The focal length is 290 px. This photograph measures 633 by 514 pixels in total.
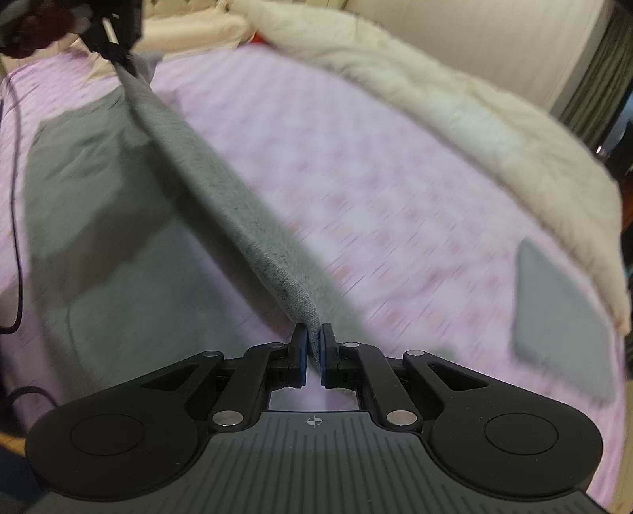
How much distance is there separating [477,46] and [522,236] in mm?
1734

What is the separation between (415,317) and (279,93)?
550 millimetres

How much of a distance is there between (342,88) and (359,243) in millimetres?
565

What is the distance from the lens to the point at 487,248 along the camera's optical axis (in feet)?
1.366

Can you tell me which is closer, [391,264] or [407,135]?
[391,264]

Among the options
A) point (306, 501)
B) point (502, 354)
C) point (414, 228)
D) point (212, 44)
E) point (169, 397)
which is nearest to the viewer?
point (306, 501)

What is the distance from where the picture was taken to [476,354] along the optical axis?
0.969 ft

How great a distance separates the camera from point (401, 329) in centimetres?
29.4

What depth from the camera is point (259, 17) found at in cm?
75.5

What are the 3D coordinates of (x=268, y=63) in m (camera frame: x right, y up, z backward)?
(-0.129, 0.599, -0.712)

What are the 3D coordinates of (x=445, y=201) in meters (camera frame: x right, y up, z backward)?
(0.227, 0.113, -0.461)

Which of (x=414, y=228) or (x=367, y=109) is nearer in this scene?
(x=414, y=228)

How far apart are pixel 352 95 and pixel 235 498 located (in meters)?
0.811

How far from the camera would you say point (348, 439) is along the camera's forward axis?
0.171ft

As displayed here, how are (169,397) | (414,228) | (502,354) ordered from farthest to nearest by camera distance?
(414,228) → (502,354) → (169,397)

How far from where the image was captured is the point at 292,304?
0.510 ft

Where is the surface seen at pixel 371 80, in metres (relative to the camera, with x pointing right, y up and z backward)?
(0.169, 0.537, -0.715)

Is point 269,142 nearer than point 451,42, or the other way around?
point 269,142

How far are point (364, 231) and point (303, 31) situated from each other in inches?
32.80

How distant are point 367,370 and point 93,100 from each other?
2.483 ft

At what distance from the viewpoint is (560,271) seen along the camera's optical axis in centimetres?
41.6

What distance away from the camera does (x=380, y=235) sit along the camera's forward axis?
1.213ft

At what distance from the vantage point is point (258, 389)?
0.228 feet
